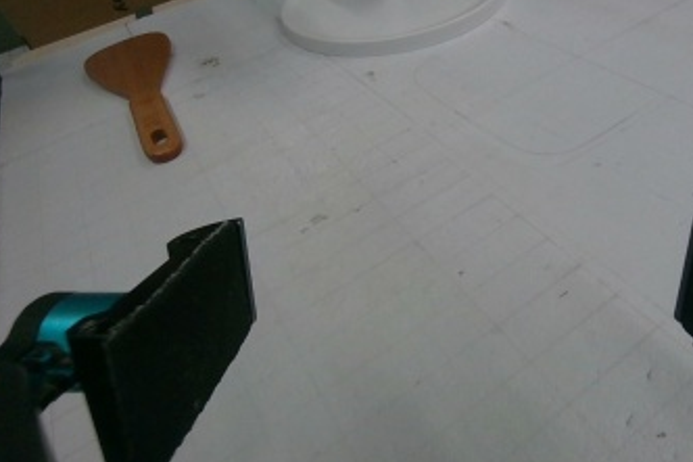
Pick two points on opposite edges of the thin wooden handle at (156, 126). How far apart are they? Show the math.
True size ≈ 2.5 cm
Endpoints: (137, 133), (173, 121)
Apparent size = √((173 − 137)² + (133 − 121)²) = 38 px
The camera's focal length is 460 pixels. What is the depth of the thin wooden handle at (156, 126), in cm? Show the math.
Distance from the camera = focal length × true size / apparent size = 460 × 2.5 / 38 = 30.3 cm
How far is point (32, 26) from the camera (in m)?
1.495
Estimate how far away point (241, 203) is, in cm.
25.7
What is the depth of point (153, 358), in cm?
6.1
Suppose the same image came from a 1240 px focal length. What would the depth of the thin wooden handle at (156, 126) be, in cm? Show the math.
Distance from the camera = focal length × true size / apparent size = 1240 × 2.5 / 38 = 81.6 cm
